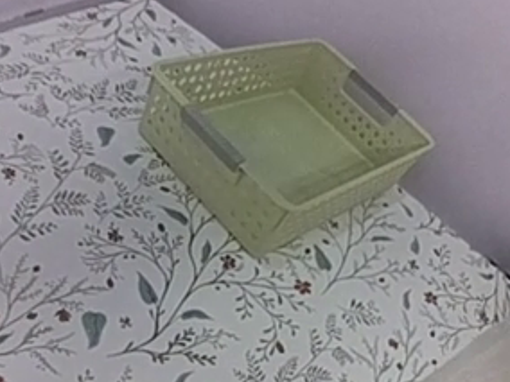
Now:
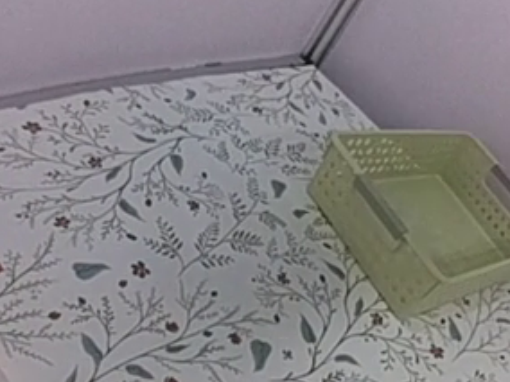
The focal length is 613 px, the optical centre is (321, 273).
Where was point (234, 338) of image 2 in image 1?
[62, 315]
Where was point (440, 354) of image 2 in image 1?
[307, 288]
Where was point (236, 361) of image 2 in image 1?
[66, 341]
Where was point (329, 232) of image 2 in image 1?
[167, 173]
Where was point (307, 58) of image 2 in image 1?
out of view
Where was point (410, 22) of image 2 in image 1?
out of view
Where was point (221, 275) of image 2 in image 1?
[43, 245]
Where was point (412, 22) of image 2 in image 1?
out of view
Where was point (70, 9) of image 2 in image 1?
out of view
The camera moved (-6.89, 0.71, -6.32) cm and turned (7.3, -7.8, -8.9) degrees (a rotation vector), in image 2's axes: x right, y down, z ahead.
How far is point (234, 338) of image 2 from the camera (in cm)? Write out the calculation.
Match in image 1: (62, 315)
Lens distortion: too large to triangulate
Depth ~ 51.4 cm
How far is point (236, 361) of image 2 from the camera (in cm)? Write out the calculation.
Match in image 1: (66, 341)
Lens distortion: too large to triangulate
Depth ~ 50.1 cm
